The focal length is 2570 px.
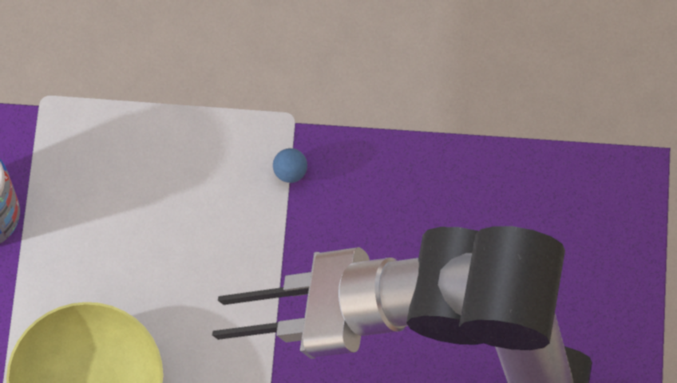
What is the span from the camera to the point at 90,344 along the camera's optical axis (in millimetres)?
2888

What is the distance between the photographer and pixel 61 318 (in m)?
2.868

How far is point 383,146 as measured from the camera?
297.7cm

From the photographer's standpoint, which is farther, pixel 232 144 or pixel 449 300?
pixel 232 144

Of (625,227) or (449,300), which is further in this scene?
(625,227)

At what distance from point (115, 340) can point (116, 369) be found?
1.30 inches

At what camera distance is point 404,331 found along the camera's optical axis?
9.514 ft

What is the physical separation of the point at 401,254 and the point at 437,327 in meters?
0.416

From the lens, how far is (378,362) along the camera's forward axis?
2.888 metres

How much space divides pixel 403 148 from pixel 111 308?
1.287 feet

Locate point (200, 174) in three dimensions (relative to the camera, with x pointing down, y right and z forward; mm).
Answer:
(-20, -159, 2966)

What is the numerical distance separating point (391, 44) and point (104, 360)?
48.03 inches

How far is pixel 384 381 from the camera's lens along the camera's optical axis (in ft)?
9.450

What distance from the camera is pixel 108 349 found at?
113.66 inches

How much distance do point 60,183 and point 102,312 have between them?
0.183 m

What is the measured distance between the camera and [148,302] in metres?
2.913

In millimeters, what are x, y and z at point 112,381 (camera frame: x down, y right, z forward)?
(212, -252, 2878)

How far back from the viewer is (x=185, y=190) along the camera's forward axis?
116.50 inches

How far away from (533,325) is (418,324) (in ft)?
0.611

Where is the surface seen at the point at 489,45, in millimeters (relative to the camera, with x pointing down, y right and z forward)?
(-225, 234, 3977)
